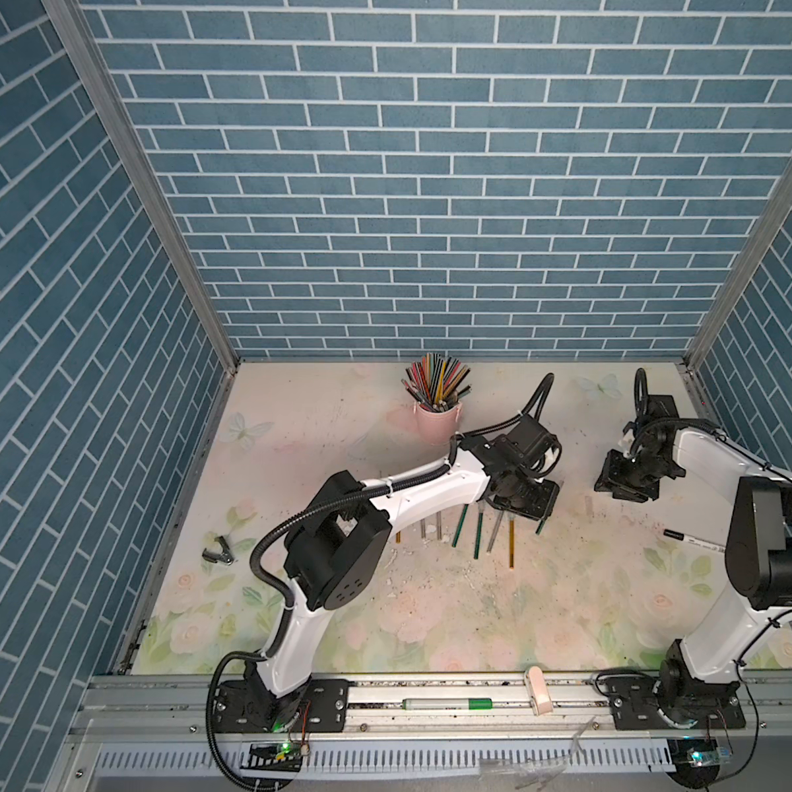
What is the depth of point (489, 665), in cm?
79.1
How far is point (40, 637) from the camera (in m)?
0.672
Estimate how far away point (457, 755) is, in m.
0.716
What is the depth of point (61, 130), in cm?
72.5
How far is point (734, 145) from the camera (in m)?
0.875
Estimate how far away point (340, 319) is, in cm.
117.3
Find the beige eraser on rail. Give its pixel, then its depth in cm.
(544, 703), 74.0 cm
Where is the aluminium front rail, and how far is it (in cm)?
(123, 730), 74.1 cm
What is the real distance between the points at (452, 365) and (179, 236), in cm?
61.6
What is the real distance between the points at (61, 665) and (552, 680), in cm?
74.5
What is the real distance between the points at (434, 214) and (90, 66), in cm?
58.7
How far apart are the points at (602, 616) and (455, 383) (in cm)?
51.1
